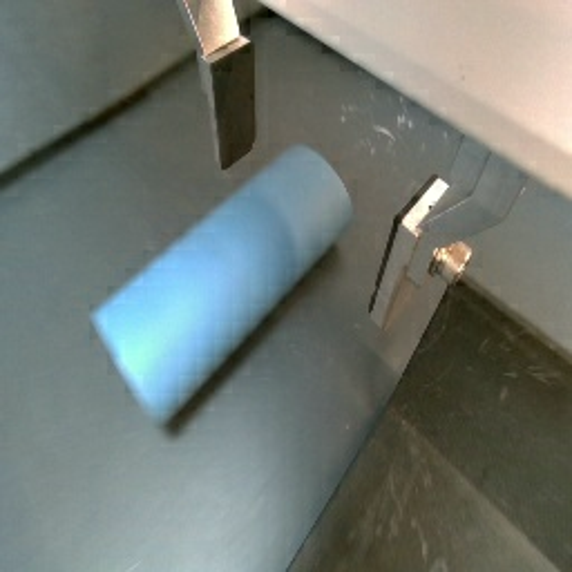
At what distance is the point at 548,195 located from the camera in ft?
0.579

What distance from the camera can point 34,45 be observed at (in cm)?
19.3

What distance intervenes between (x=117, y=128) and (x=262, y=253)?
5.58 inches

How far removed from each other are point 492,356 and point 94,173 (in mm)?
202

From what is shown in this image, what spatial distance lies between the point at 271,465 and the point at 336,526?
0.027 m

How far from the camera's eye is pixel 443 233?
3.86 inches

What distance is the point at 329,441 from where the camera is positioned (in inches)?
4.89

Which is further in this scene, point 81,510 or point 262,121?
point 262,121

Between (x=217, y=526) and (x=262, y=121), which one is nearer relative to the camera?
(x=217, y=526)

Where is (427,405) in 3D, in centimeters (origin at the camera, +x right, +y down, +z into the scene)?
(4.9, 2.9, 11.6)

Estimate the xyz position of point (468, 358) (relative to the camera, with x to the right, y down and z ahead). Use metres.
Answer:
(0.059, 0.016, 0.109)

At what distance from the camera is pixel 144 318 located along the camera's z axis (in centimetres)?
11.7

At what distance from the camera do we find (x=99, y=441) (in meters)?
0.127

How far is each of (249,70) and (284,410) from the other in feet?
0.319

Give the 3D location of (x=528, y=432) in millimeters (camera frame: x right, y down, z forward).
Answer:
(73, 31, 101)

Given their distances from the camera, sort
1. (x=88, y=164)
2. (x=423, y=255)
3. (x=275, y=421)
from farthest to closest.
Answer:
(x=88, y=164) → (x=275, y=421) → (x=423, y=255)

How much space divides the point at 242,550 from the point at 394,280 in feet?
0.266

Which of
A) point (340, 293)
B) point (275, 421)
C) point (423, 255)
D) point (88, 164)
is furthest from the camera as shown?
point (88, 164)

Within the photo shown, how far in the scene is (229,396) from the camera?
133mm

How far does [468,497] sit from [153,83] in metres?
0.241

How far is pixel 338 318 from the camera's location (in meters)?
0.147

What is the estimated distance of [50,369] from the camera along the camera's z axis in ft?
0.463

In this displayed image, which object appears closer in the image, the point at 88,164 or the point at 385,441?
the point at 385,441
